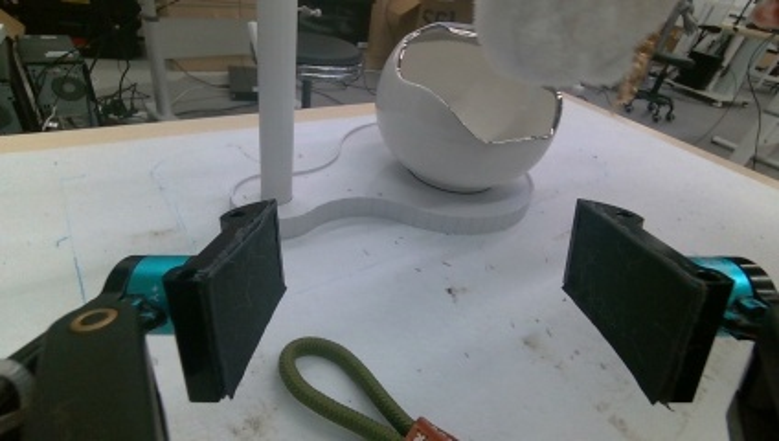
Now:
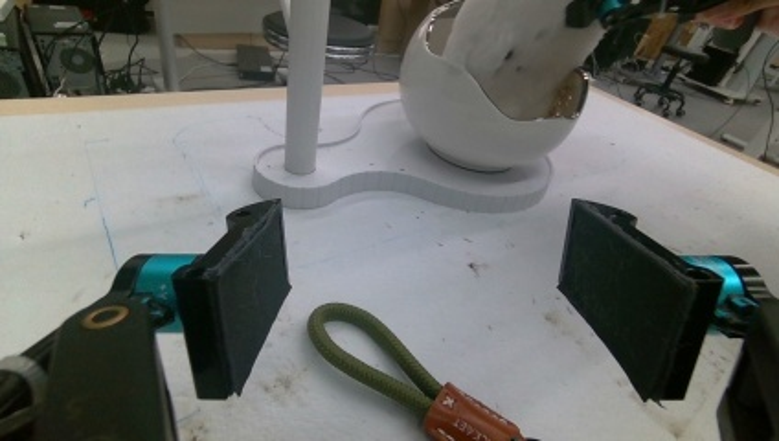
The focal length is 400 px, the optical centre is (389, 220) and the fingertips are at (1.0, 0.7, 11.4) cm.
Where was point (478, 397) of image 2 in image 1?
[452, 431]
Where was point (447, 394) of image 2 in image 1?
[418, 430]
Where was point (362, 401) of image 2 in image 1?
[332, 439]
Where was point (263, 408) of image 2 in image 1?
out of view
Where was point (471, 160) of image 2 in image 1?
[450, 182]
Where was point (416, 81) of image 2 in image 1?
[390, 105]
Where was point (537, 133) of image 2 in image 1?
[514, 151]
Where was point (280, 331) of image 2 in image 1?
[251, 369]
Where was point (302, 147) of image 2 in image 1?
[277, 177]
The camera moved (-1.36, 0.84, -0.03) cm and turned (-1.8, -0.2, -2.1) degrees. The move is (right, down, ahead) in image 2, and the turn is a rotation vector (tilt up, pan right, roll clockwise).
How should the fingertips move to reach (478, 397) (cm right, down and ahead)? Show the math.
Match in image 1: (452, 431)
Lens distortion: small
With the camera's turn undone = (452, 431) rotated by (1.8, 0.2, 2.1) degrees = (445, 417)
Shift in x = 445 − 478 = -33 px
Pixels from centre = 445 − 389 = 56 px
Depth = (focal length × move right − pixels from centre × move ahead) / shift = (400 × (-1.36) − 56 × (-0.03)) / (-33) = (-544 − (-1.68)) / (-33) = -542.32 / (-33) = 16.4 cm
Right of the camera = (x − centre x) × depth / focal length = (478 − 389) × 16.4 / 400 = 3.6 cm
Down from the camera = (y − centre y) × depth / focal length = (397 − 220) × 16.4 / 400 = 7.3 cm
From the fingertips = (right, down, depth) − fingertips = (3.6, 7.3, 16.4) − (1.0, 0.7, 11.4) = (2.6, 6.6, 5.0) cm
Would closing now pinch that exact spot? no
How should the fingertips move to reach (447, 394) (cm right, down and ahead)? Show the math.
Match in image 1: (418, 430)
Lens distortion: small
With the camera's turn undone = (418, 430) rotated by (1.8, 0.2, 2.1) degrees = (412, 415)
Shift in x = 412 − 447 = -35 px
Pixels from centre = 412 − 389 = 23 px
Depth = (focal length × move right − pixels from centre × move ahead) / shift = (400 × (-1.36) − 23 × (-0.03)) / (-35) = (-544 − (-0.69)) / (-35) = -543.31 / (-35) = 15.5 cm
Right of the camera = (x − centre x) × depth / focal length = (447 − 389) × 15.5 / 400 = 2.2 cm
Down from the camera = (y − centre y) × depth / focal length = (394 − 220) × 15.5 / 400 = 6.7 cm
From the fingertips = (right, down, depth) − fingertips = (2.2, 6.7, 15.5) − (1.0, 0.7, 11.4) = (1.2, 6.0, 4.1) cm
Would closing now pinch that exact spot? no
